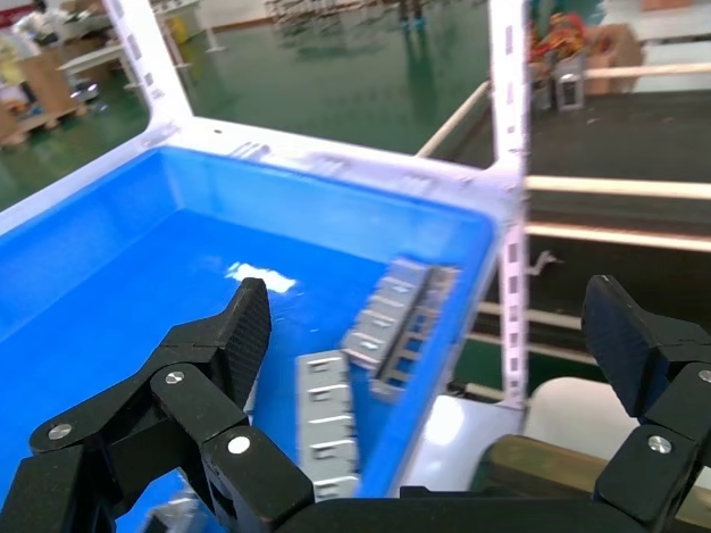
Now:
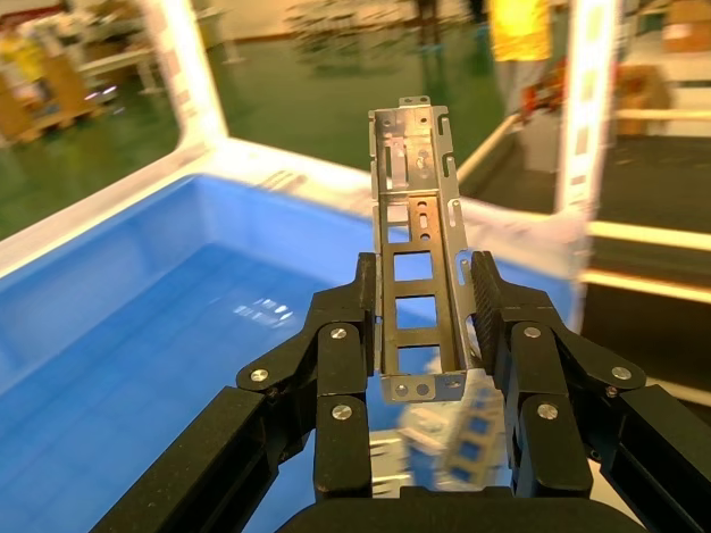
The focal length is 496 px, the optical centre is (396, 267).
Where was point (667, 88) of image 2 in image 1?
[643, 46]
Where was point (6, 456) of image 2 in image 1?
[3, 394]
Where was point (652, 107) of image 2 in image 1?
[619, 65]
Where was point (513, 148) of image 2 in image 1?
[486, 115]
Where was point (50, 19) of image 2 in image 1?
[25, 19]
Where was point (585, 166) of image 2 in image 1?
[514, 115]
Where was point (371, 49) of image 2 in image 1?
[354, 28]
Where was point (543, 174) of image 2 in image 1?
hidden
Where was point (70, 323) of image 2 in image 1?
[53, 284]
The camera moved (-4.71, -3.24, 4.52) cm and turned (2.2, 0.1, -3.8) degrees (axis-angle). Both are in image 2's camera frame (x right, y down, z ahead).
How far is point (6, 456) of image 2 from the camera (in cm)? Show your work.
Match in image 1: (3, 394)
Lens distortion: small
Without the rotation = (3, 394) rotated by (-2.2, -0.1, 3.8) degrees = (-10, 388)
Parallax in y = 388 - 456 = -68 px
Pixels from centre = 388 - 267 = 121 px
Depth = (focal length * move down - pixels from centre * move ahead) / parallax = (496 * (-3.24) - 121 * 4.52) / (-68) = (-1607.04 - 546.92) / (-68) = -2153.96 / (-68) = 31.7 cm
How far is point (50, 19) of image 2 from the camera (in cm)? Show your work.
Match in image 1: (25, 19)
Lens distortion: small
Without the rotation = (25, 19) rotated by (-2.2, -0.1, 3.8) degrees = (47, 19)
Parallax in x = 47 - 50 = -3 px, too small to triangulate
Depth by eye: about 402.2 cm
